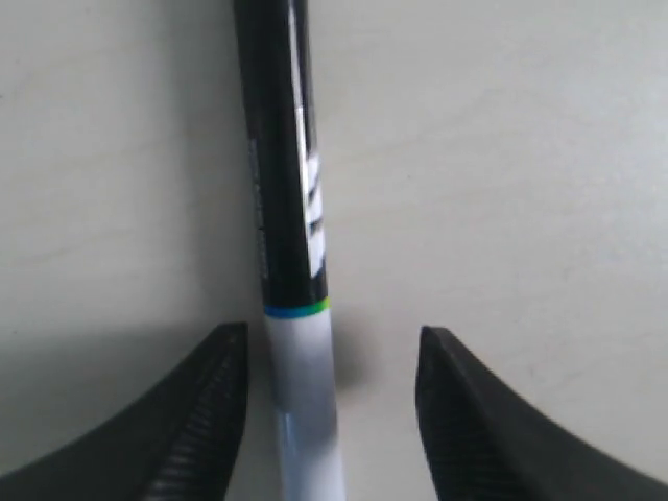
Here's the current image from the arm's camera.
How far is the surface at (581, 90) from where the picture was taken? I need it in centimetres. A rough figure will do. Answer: The surface at (581, 90) sits about 12 centimetres away.
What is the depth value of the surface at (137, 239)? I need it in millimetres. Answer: 111 millimetres or so.
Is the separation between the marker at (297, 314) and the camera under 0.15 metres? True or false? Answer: true
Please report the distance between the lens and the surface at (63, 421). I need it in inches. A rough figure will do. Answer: 5 inches or so.
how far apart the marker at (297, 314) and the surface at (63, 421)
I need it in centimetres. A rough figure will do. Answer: Looks like 6 centimetres.
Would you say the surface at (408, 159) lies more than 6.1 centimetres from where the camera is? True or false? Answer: true
